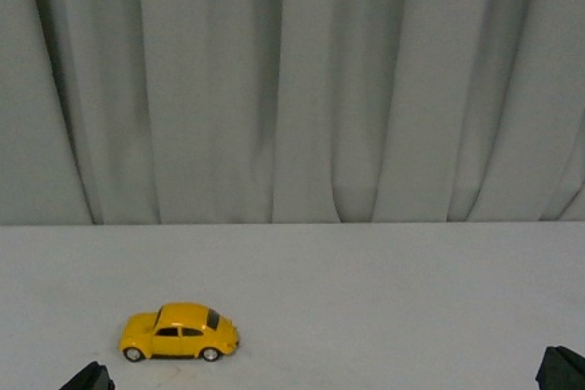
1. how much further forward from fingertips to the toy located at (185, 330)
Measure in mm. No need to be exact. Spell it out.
two hundred seventy-nine millimetres
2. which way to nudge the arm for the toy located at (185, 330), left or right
left
